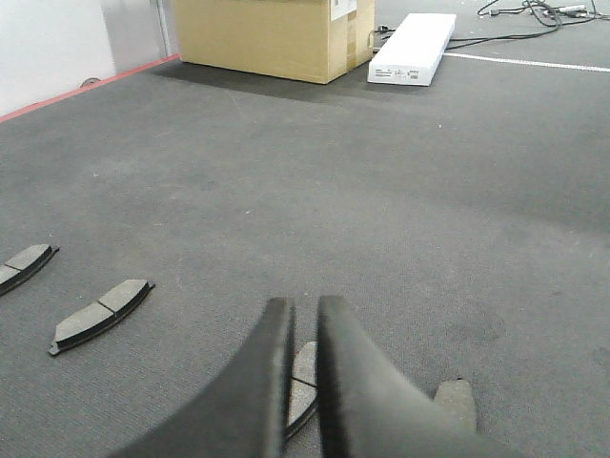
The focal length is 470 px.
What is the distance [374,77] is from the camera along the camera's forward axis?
1073 millimetres

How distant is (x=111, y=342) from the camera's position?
1.473ft

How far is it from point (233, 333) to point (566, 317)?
0.32 metres

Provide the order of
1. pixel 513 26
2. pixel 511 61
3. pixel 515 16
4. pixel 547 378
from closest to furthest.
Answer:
1. pixel 547 378
2. pixel 511 61
3. pixel 513 26
4. pixel 515 16

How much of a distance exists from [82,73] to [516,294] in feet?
3.61

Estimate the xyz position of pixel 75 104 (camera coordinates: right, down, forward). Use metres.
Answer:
(-0.502, -0.239, 1.035)

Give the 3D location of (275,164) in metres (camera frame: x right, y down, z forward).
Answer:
(-0.047, -0.078, 0.749)

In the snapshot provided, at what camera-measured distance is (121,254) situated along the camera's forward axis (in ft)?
1.85

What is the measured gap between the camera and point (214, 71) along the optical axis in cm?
122.4

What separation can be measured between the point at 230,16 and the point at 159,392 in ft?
3.12

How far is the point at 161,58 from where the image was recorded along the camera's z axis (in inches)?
53.77

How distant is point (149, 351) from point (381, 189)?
381 mm

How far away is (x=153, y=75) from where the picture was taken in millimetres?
1207

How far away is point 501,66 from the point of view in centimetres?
114.5

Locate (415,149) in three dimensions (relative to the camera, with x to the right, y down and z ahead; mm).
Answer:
(181, -107, 779)

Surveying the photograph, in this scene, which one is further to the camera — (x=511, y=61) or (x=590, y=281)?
(x=511, y=61)

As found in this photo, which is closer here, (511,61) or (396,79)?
(396,79)

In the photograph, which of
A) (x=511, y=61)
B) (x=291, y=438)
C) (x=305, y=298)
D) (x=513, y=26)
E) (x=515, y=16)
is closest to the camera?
(x=291, y=438)

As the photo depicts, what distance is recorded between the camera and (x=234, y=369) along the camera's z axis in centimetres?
8.9

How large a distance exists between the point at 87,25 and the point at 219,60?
31.9cm

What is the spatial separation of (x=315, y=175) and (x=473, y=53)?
2.551 feet

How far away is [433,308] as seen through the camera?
468 millimetres

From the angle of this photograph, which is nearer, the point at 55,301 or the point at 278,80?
the point at 55,301
